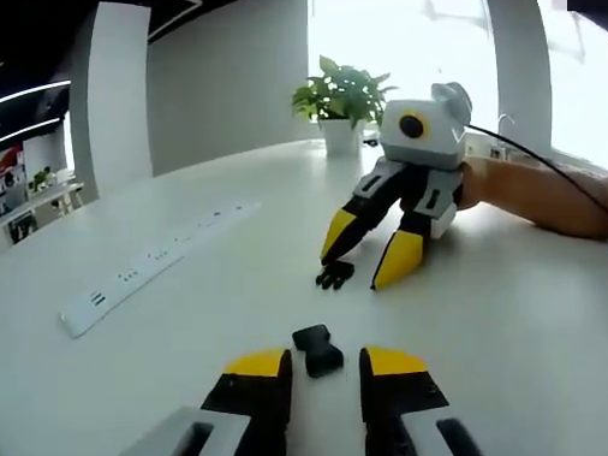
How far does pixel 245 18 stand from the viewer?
1964mm

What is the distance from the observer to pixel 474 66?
154.3cm

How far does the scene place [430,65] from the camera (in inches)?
67.99

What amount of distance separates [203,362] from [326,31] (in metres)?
2.725

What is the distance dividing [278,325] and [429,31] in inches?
102.09

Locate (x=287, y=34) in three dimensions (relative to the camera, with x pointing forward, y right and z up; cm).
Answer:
(195.6, -18.9, 187.5)

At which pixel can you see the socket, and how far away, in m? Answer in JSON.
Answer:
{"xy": [319, 350], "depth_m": 0.122}

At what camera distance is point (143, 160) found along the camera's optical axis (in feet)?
6.990

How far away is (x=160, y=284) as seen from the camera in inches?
7.75

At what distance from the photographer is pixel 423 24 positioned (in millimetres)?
1580

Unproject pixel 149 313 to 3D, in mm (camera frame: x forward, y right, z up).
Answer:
(161, -119, -64)

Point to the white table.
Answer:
(548,327)

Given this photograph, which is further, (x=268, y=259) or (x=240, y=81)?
(x=240, y=81)

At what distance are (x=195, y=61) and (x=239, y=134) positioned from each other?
1116 mm

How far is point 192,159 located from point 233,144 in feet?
2.040

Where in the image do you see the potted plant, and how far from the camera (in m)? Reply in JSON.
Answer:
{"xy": [341, 98], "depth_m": 0.740}

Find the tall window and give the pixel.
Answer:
(405, 36)

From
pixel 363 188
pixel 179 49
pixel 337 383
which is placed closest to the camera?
pixel 337 383

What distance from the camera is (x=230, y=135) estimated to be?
2.528 m

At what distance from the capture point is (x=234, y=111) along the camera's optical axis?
2408mm

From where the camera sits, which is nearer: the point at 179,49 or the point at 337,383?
the point at 337,383
